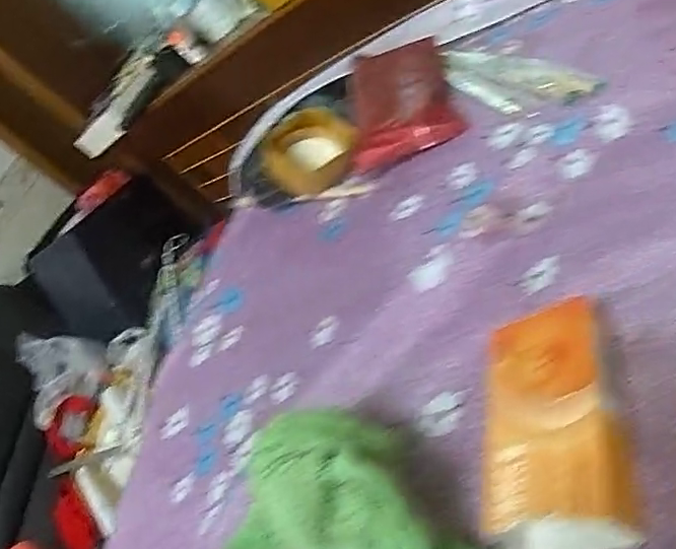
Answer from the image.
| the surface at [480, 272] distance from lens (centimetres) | 33.1 |
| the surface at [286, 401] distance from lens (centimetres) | 38.4 |
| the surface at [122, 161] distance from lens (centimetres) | 137.1 |
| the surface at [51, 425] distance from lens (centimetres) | 118.6 |
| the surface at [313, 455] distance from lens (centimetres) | 25.9 |
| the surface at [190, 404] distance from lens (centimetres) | 46.9 |
